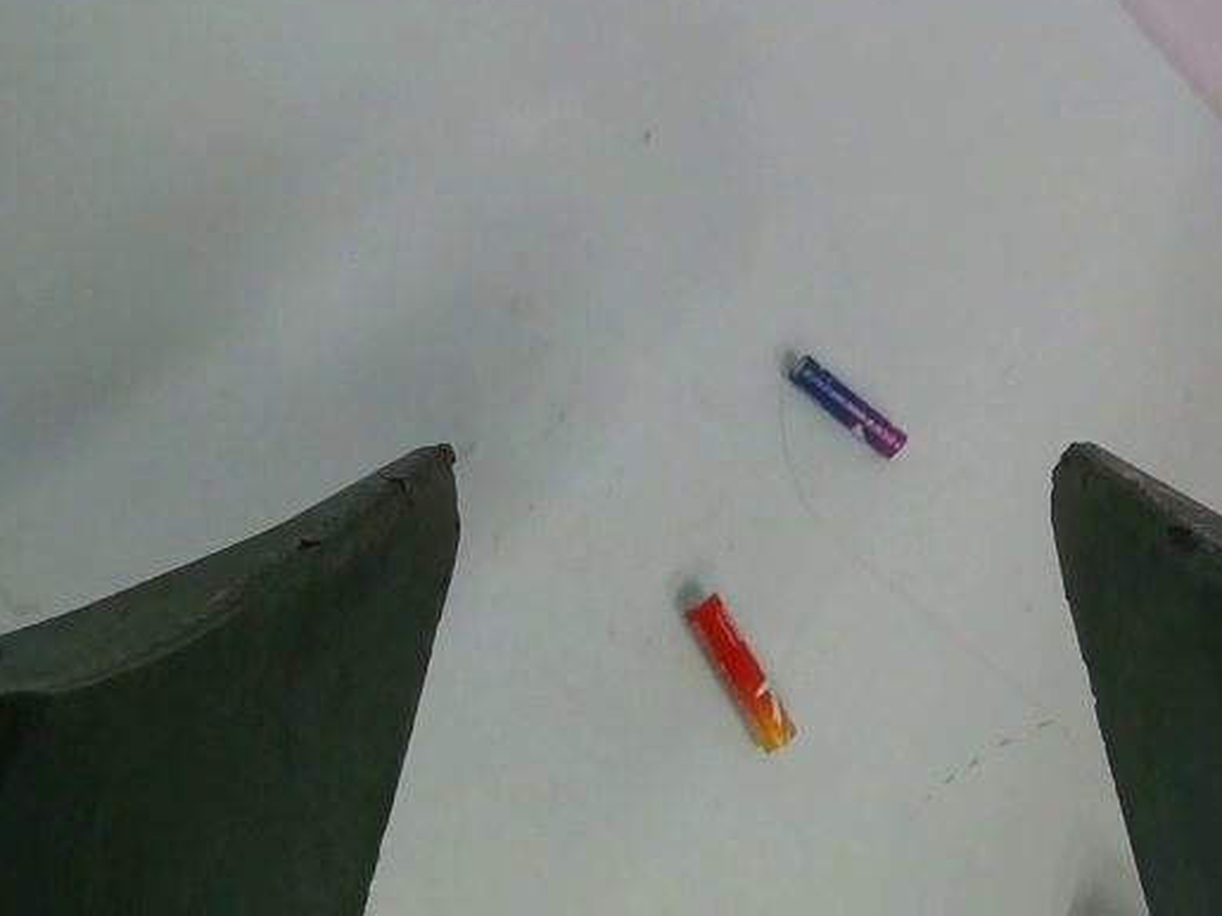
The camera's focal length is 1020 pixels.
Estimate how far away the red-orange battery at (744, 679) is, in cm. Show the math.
Physical size ~ 4.3 cm
Edge pixels: (700, 603), (782, 744)
Apparent size = sqrt((782 - 700)**2 + (744 - 603)**2) = 163 px
Depth = focal length * physical size / apparent size = 1020 * 4.3 / 163 = 26.9 cm
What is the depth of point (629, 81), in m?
0.341
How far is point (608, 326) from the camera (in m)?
0.297
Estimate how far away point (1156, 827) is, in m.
0.107
